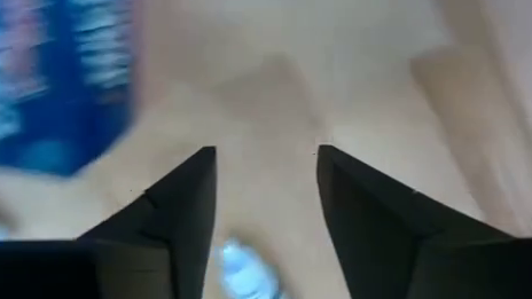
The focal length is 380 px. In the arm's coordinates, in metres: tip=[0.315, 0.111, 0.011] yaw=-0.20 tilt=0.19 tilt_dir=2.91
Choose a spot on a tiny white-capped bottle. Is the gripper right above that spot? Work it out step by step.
Tiny white-capped bottle: at (248, 276)
Going straight down, the gripper lands at: (282, 136)
Offset right in the image ≈ -0.011 m
Offset up in the image ≈ -0.061 m
Image right, in the arm's axes = (cos(yaw), sin(yaw)) = (cos(-0.20), sin(-0.20)) = (0.980, -0.199)
Image up, in the arm's axes = (-sin(yaw), cos(yaw)) = (0.199, 0.980)
Move = offset right · image right + offset up · image up = -0.011 · (0.980, -0.199) + (-0.061) · (0.199, 0.980) = (-0.023, -0.058) m
Goal = tip + move = (0.315, 0.111) + (-0.023, -0.058) = (0.292, 0.053) m
Distance to move = √((-0.023)² + (-0.058)²) = 0.062 m
Lined up (within 0.02 m)? 0.062 ≥ 0.02, so no
